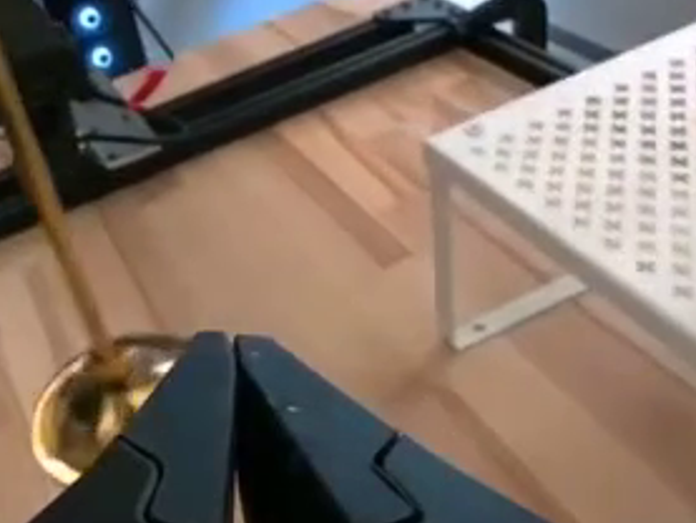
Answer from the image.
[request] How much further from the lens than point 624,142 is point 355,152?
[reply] about 0.265m
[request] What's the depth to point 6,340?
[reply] about 0.524m
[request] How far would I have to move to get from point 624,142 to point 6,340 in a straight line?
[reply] about 0.389m
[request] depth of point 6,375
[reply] about 0.500m
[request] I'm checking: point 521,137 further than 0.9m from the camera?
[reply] no
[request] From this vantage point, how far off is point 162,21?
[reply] about 2.931m
